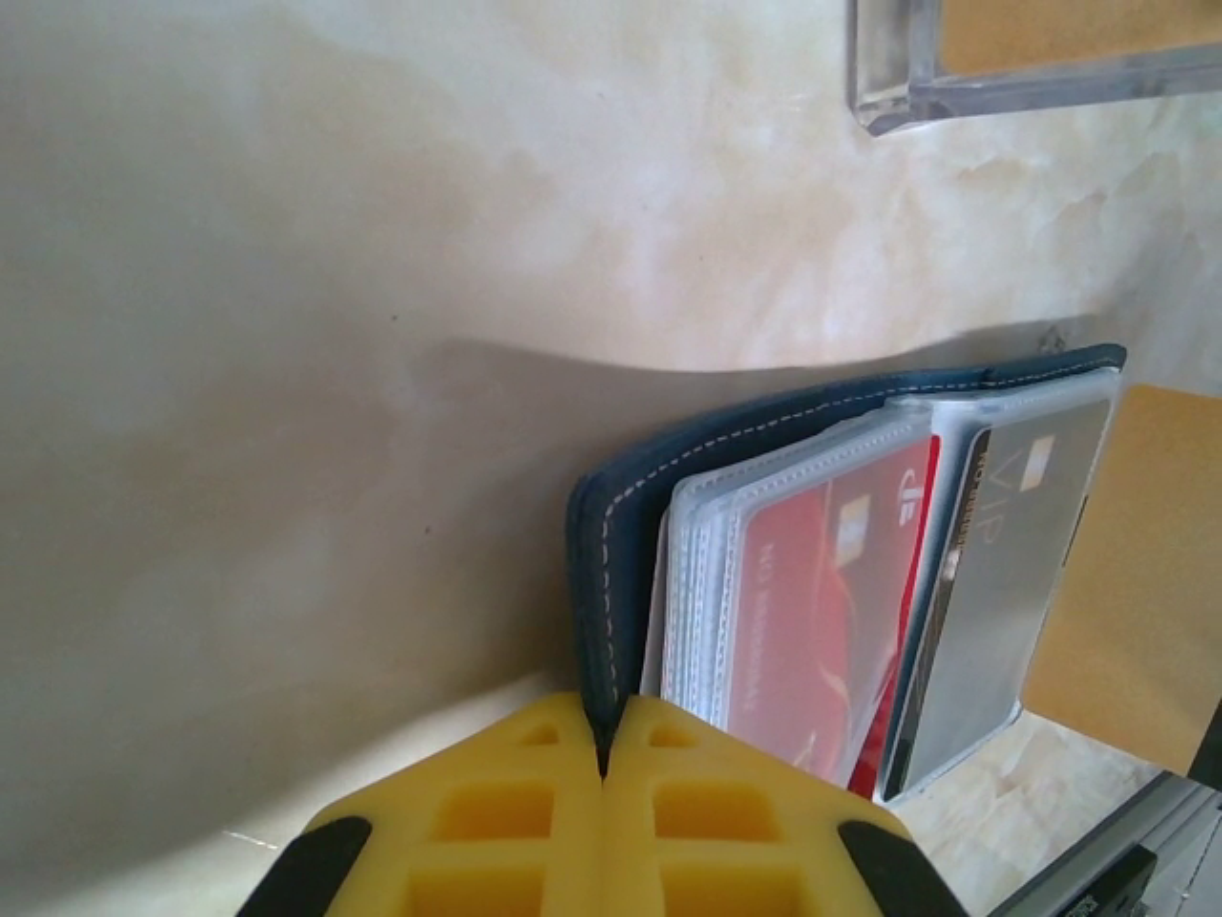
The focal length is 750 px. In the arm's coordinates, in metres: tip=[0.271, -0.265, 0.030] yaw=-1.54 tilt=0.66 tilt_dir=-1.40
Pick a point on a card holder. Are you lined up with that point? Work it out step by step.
Card holder: at (617, 505)
Going straight down, the gripper lands at: (533, 674)
Error right in the image: about 0.005 m
Error up in the image: about 0.029 m
Image right, in the arm's axes = (cos(yaw), sin(yaw)) = (cos(-1.54), sin(-1.54)) = (0.031, -1.000)
Image up, in the arm's axes = (-sin(yaw), cos(yaw)) = (1.000, 0.031)
Move = error right * image right + error up * image up = 0.005 * (0.031, -1.000) + 0.029 * (1.000, 0.031) = (0.029, -0.004) m
Goal = tip + move = (0.271, -0.265) + (0.029, -0.004) = (0.300, -0.269) m
Distance to move = sqrt(0.029^2 + (-0.004)^2) = 0.029 m
Lined up (within 0.02 m)? 0.029 >= 0.02, so no
